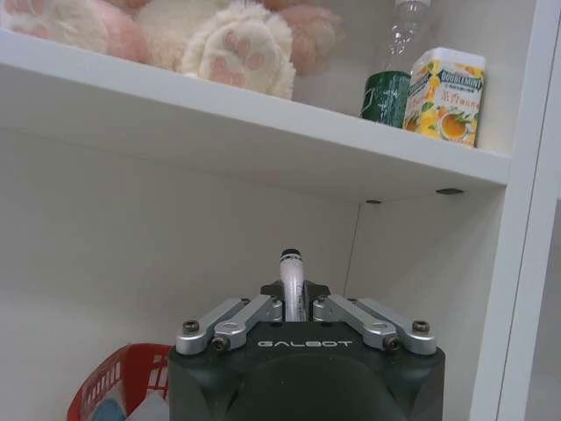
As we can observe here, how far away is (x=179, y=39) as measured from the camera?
0.27 meters

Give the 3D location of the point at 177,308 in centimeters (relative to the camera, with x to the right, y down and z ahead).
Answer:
(-11.8, 11.4, 40.9)

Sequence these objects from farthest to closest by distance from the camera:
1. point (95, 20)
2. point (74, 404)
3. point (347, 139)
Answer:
1. point (74, 404)
2. point (95, 20)
3. point (347, 139)

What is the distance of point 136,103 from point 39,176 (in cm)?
27.4

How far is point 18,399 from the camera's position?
38.2 centimetres

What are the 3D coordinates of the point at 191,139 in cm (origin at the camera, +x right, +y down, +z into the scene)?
(-6.4, -5.5, 25.7)

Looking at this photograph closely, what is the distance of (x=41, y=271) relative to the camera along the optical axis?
15.25 inches

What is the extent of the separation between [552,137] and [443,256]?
0.10m

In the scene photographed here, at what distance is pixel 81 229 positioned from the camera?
39.5cm

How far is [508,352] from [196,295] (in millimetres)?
314

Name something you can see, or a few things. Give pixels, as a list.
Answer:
- slim pale pen [289, 267]

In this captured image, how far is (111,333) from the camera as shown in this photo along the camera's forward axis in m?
0.40

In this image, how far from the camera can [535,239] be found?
0.706ft

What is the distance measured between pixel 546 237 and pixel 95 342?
442 mm

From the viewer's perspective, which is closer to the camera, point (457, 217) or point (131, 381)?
point (457, 217)

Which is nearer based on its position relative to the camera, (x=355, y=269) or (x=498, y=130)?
(x=498, y=130)

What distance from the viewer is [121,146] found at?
34.4 cm

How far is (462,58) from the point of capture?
24.6cm
